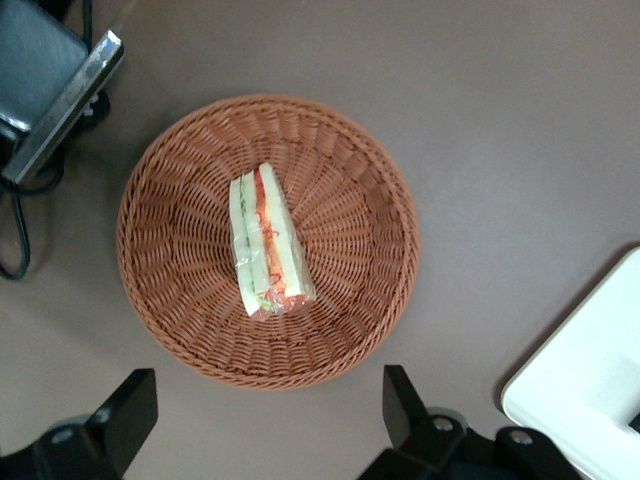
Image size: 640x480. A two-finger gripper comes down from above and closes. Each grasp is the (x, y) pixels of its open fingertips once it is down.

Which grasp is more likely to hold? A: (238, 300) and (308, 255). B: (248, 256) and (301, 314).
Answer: A

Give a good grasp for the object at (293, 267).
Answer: [[222, 283], [312, 247]]

